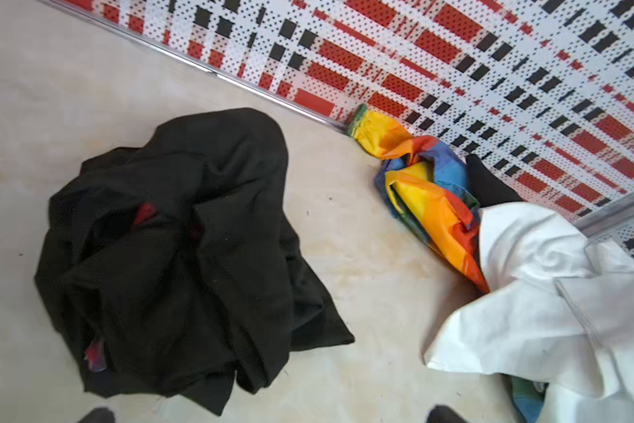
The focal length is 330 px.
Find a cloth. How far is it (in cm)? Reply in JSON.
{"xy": [182, 279], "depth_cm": 21.8}
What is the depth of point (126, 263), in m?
0.19
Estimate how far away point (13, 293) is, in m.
0.23
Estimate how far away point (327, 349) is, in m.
0.32
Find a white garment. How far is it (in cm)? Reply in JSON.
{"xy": [582, 322], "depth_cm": 34.0}
